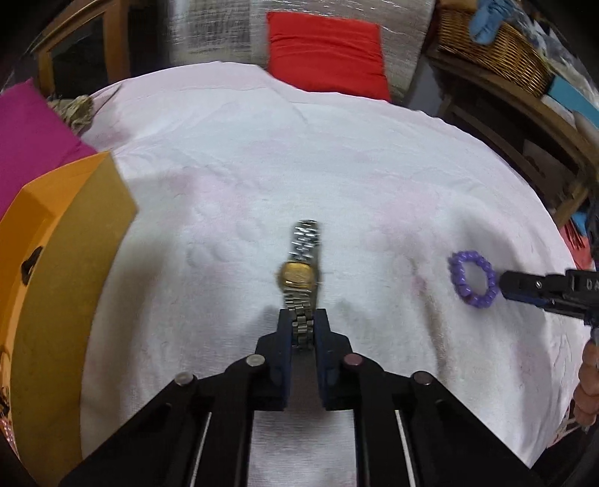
[request] Does the photo show a white towel? True or false?
[reply] True
[request] Which is the far one, pixel column 311, row 72 or pixel column 163, row 133?
[reply] Pixel column 311, row 72
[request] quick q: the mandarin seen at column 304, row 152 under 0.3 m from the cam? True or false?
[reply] Not visible
